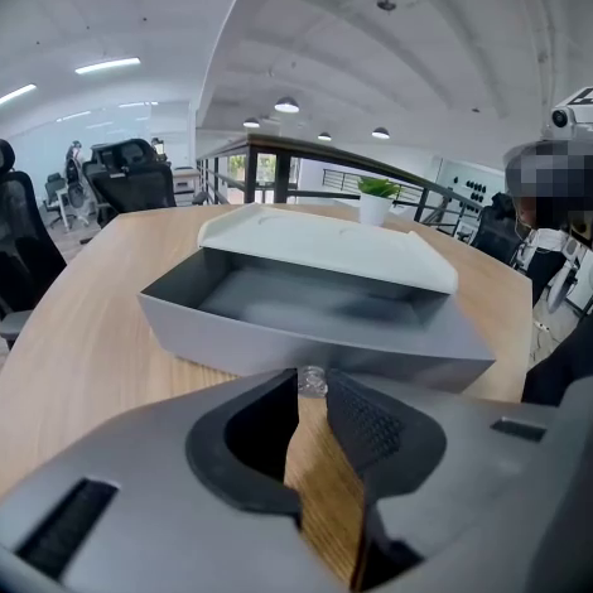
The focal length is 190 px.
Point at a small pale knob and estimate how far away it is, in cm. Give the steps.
Location: (311, 379)
Edge pixels: (312, 366), (312, 398)
Span in the image = 398 - 366 = 32 px
Real span ≈ 1.7 cm
Depth = focal length · real span / span in the image = 190 · 1.7 / 32 = 10.1 cm
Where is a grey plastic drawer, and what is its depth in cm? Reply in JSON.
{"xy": [287, 322], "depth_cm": 17.8}
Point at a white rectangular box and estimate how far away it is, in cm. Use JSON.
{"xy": [324, 244], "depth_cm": 20.0}
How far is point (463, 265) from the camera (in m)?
0.453
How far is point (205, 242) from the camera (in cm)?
16.5
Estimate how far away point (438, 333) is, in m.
0.160
